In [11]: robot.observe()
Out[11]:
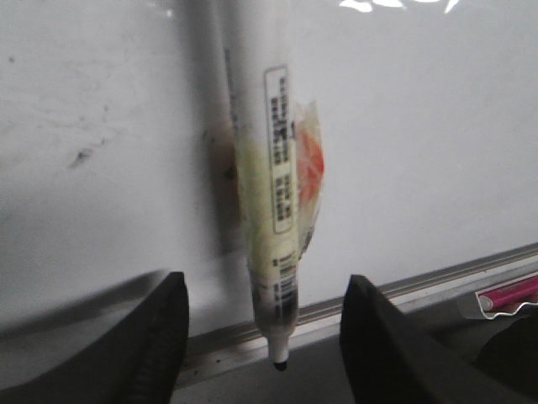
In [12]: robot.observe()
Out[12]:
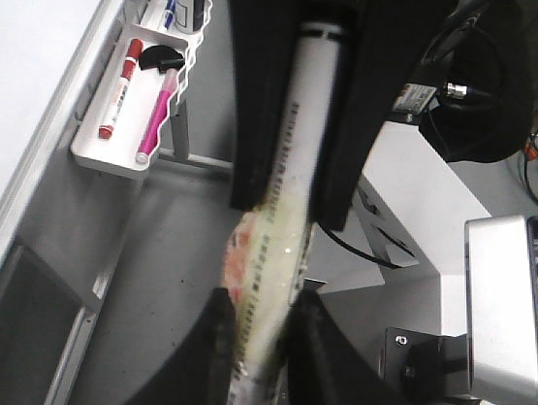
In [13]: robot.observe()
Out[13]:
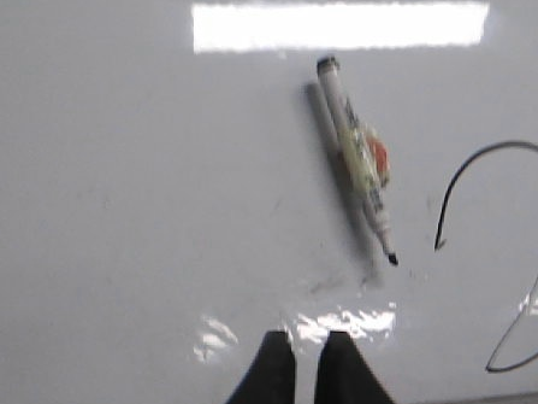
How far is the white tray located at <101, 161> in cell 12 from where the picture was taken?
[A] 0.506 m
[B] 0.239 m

[A] 0.506 m

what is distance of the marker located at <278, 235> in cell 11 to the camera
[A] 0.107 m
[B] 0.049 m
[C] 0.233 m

[A] 0.107 m

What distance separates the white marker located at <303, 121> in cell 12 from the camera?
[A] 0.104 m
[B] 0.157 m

[A] 0.104 m

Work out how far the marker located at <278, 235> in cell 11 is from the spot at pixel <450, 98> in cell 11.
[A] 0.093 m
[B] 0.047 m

[A] 0.093 m

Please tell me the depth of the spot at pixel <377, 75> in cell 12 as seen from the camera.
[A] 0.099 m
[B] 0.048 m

[A] 0.099 m

